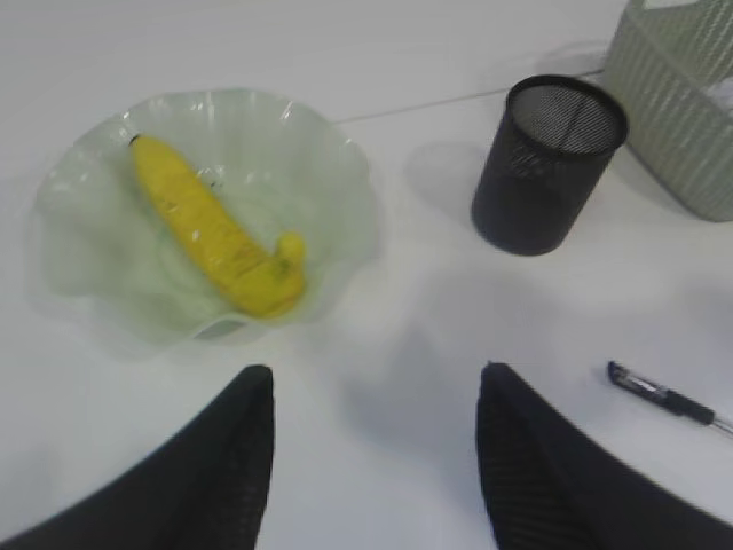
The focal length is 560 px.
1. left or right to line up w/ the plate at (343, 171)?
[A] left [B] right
[A]
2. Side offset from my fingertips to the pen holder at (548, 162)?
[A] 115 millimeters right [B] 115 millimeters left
[A]
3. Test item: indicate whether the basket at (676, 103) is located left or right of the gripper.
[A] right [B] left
[A]
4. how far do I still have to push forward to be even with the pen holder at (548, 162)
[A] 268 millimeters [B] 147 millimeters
[A]
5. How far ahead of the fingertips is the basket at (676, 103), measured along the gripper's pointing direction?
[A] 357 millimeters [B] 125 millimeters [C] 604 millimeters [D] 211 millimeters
[A]
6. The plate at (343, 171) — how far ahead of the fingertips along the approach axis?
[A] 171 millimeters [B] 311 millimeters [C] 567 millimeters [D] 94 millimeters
[B]
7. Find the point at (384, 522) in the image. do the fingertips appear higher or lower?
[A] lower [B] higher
[B]
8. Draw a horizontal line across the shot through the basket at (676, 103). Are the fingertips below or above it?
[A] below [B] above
[A]
